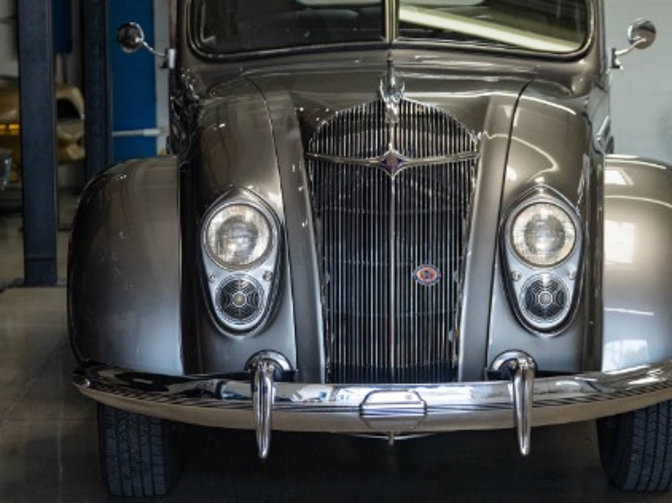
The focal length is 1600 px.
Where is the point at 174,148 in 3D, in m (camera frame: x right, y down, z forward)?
(-0.60, -0.38, 5.94)

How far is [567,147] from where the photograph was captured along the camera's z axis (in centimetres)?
477

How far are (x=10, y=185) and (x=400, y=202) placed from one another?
23.7 ft

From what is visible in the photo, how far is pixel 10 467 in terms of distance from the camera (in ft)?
17.6

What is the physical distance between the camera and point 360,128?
4.70 m

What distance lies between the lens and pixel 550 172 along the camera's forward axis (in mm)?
4603

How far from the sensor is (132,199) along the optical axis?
16.0ft

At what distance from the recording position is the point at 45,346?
7.33 metres

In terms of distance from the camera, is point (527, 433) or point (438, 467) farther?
point (438, 467)

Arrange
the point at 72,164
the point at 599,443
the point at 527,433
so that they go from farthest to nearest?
the point at 72,164 → the point at 599,443 → the point at 527,433

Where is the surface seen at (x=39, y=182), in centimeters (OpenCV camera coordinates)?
(-161, -38, 872)

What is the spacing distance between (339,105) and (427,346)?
83 cm

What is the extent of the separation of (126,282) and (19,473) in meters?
0.99

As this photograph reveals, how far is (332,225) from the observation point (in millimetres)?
4549

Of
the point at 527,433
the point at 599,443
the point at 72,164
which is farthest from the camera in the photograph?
the point at 72,164

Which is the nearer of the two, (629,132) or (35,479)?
(35,479)

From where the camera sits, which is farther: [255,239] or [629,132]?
[629,132]

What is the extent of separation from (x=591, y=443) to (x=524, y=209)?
1.37 meters

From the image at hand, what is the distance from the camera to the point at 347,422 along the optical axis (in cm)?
427

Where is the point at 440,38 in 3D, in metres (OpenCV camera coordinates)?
(0.38, -0.77, 5.75)

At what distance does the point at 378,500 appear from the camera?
4.94 metres

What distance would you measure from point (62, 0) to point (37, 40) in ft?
18.1

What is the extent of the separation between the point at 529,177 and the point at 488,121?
0.30m
